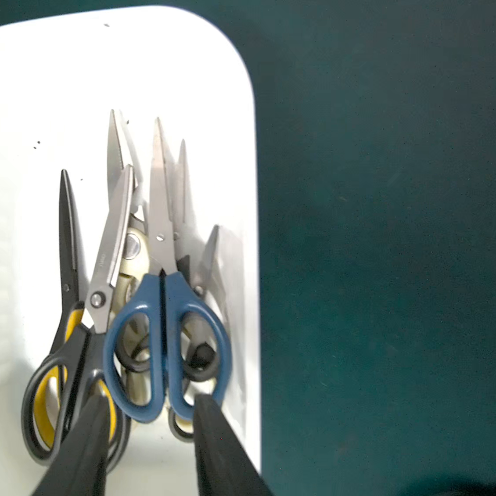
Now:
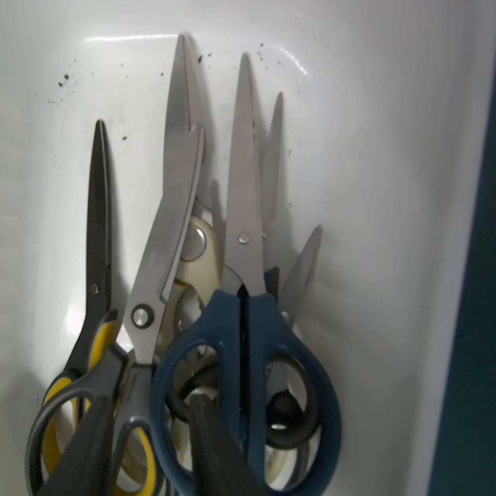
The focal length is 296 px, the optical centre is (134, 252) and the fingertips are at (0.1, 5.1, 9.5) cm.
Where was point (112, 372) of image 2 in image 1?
[79, 342]
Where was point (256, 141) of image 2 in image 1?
[167, 172]
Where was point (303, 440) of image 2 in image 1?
[214, 372]
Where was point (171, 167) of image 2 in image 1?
[112, 195]
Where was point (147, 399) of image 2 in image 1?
[103, 355]
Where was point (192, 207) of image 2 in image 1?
[128, 221]
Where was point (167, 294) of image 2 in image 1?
[114, 282]
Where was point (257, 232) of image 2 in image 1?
[169, 232]
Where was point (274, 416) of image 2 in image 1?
[198, 361]
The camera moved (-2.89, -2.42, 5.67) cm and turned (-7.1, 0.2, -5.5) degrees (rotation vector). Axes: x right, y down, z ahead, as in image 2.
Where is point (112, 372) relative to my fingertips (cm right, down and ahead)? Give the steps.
Same point in image 1: (79, 342)
Lens distortion: small
Corrected for the turn = (79, 342) rotated by (7.1, -0.2, 5.5) degrees = (73, 298)
Disparity in y = 298 - 372 = -74 px
Pixels from centre = 298 - 252 = 46 px
Depth = (focal length · move down - pixels from centre · move ahead) / disparity = (296 · (-2.42) - 46 · 5.67) / (-74) = (-716.32 - 260.82) / (-74) = -977.14 / (-74) = 13.2 cm
Right of the camera ≈ -1.0 cm
Down from the camera ≈ 5.0 cm
Offset = (right, down, depth) - fingertips = (-1.0, 5.0, 13.2) - (0.1, 5.1, 9.5) = (-1.1, -0.1, 3.7) cm
Between the fingers? no
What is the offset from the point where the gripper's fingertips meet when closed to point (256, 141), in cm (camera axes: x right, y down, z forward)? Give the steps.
Same point in image 1: (167, 172)
Lens distortion: small
Corrected for the turn = (167, 172) rotated by (7.1, -0.2, 5.5) degrees = (177, 135)
Disparity in x = 177 - 256 = -79 px
Pixels from centre = 177 - 134 = 43 px
Depth = (focal length · move right - pixels from centre · move ahead) / disparity = (296 · (-2.89) - 43 · 5.67) / (-79) = (-855.44 - 243.81) / (-79) = -1099.25 / (-79) = 13.9 cm
Right of the camera ≈ 5.7 cm
Down from the camera ≈ -4.9 cm
Offset = (right, down, depth) - fingertips = (5.7, -4.9, 13.9) - (0.1, 5.1, 9.5) = (5.6, -10.0, 4.4) cm
Between the fingers? no
